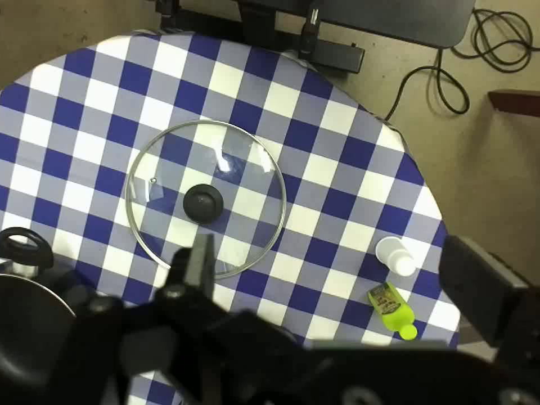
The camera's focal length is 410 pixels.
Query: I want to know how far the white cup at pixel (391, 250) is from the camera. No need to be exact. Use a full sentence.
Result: The picture puts the white cup at pixel (391, 250) at a depth of 0.6 m.
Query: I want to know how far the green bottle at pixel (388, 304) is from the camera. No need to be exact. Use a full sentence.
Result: The picture puts the green bottle at pixel (388, 304) at a depth of 0.6 m.
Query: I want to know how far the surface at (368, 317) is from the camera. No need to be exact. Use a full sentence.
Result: The picture puts the surface at (368, 317) at a depth of 0.7 m.
